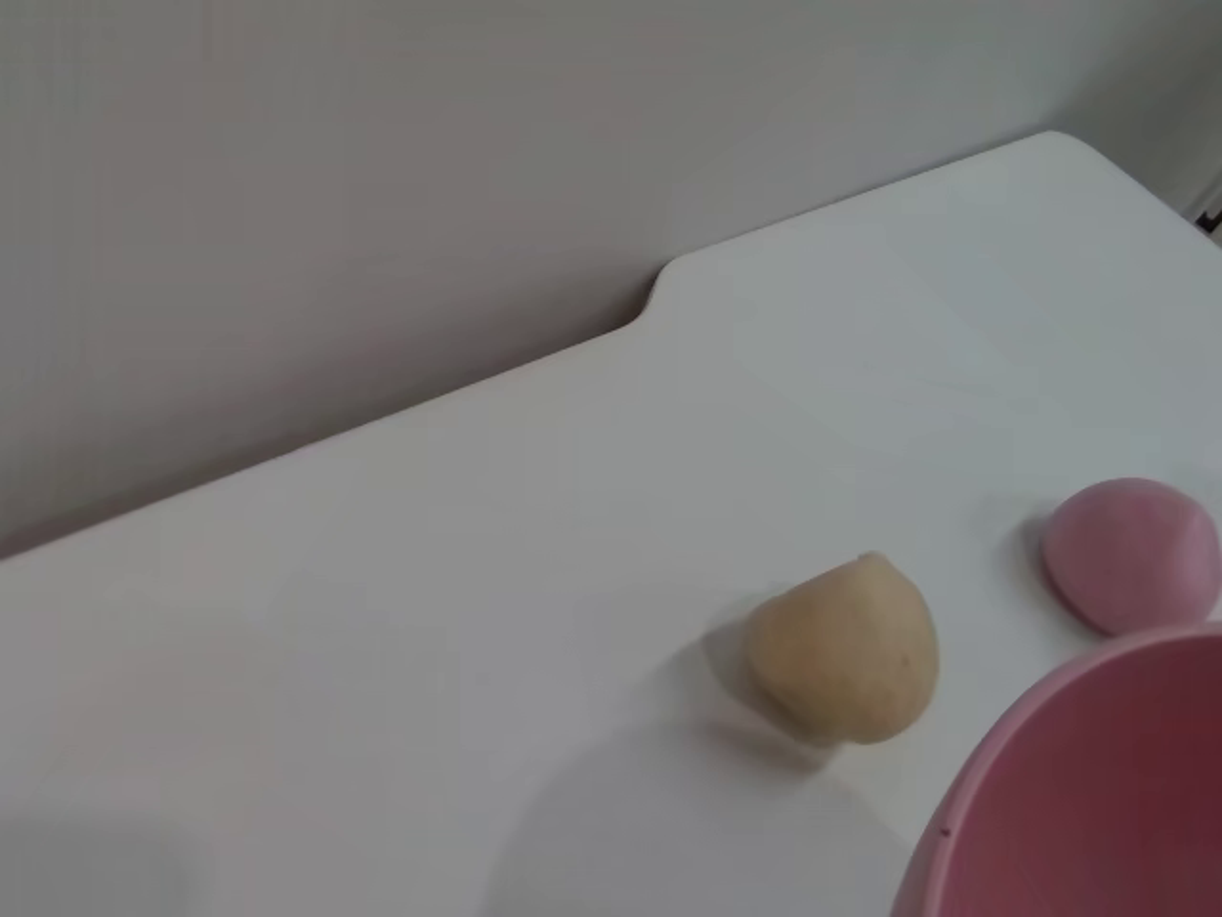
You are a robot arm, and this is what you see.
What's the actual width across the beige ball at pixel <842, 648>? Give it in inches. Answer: about 2.1 inches
